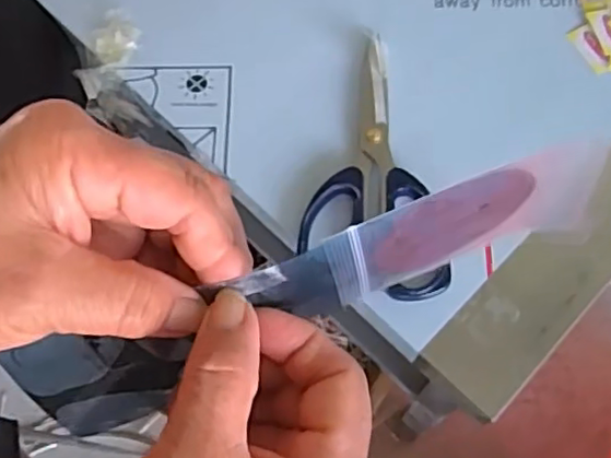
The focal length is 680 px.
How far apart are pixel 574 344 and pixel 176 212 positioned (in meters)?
0.779

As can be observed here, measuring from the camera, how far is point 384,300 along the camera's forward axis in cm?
40.8

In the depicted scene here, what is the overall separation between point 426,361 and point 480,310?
0.046 meters

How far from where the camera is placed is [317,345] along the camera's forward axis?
0.229 meters

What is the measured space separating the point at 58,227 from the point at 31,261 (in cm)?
1.3

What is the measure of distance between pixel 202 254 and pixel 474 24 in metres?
0.349

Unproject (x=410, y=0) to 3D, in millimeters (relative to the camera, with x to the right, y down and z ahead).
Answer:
(78, -170, 497)

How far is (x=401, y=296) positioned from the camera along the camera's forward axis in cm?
40.9

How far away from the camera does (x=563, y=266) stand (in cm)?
41.9

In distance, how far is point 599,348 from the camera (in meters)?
0.861

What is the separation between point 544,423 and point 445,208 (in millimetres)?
695

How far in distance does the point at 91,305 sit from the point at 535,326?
0.293 metres

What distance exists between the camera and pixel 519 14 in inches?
19.32

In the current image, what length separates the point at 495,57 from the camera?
0.474 m

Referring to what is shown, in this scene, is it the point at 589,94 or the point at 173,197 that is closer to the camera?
the point at 173,197

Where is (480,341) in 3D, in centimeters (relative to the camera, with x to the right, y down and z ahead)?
(10.6, 6.8, 40.5)

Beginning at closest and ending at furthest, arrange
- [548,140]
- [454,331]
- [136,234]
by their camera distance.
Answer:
[136,234] < [454,331] < [548,140]

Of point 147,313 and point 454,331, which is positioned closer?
point 147,313

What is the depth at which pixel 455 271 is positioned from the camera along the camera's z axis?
41.2cm

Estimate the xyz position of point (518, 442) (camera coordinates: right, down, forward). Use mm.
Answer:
(263, 263, 823)

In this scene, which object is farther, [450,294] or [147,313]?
[450,294]

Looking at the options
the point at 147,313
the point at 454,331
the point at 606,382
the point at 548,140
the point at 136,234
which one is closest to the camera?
the point at 147,313

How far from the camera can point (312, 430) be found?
213 millimetres
